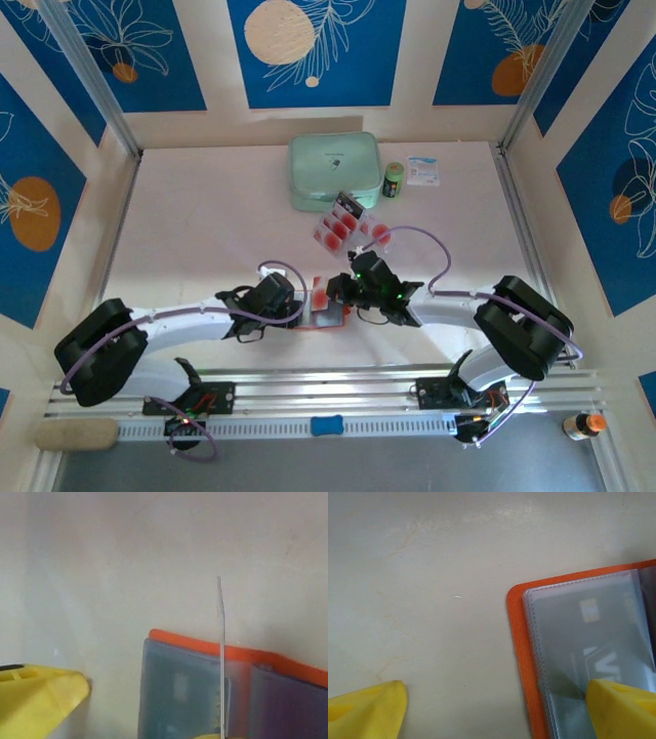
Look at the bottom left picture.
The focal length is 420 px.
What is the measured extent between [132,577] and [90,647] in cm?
5.8

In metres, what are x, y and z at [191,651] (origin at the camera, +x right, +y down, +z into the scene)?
(0.012, 0.015, 0.175)

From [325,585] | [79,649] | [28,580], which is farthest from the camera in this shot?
[28,580]

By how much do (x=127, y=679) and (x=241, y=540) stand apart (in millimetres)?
100

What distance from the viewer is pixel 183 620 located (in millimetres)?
183

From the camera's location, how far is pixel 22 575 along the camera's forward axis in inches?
13.39

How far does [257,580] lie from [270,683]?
0.037 metres

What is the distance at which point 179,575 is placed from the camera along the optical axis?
0.185m

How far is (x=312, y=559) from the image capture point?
0.131 metres

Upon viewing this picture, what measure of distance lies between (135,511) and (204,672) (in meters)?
0.095

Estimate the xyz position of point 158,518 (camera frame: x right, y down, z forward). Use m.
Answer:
(-0.002, -0.046, 0.198)

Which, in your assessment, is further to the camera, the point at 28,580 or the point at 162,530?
the point at 28,580

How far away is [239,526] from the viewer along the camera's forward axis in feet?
0.515

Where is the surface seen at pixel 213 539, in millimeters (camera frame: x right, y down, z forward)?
(20, -31, 168)

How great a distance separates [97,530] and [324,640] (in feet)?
0.517

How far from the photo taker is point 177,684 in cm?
17.9

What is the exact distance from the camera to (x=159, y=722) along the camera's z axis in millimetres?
190

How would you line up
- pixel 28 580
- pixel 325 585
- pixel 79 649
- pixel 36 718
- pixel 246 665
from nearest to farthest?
pixel 325 585 < pixel 246 665 < pixel 36 718 < pixel 79 649 < pixel 28 580

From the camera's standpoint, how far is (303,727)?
128 mm

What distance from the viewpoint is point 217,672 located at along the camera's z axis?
158 millimetres

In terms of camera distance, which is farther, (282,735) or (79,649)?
(79,649)

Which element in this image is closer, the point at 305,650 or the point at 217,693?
the point at 305,650

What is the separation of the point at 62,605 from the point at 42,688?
0.064 metres
